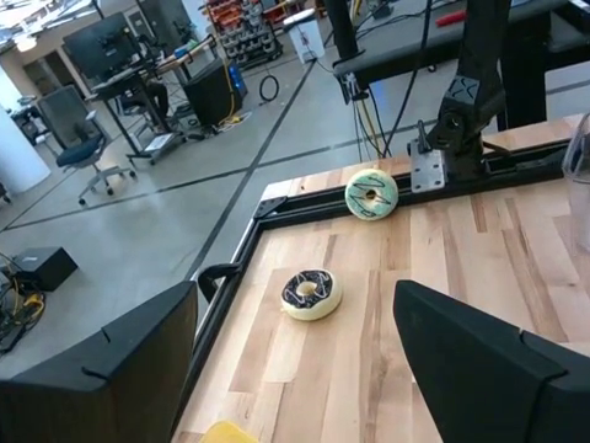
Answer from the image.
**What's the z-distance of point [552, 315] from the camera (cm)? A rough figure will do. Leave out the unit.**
43

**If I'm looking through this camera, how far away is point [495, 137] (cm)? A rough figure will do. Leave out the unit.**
73

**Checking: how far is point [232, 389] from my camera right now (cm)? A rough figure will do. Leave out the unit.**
49

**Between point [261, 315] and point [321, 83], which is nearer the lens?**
point [261, 315]

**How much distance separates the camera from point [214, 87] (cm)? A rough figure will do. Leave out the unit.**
470

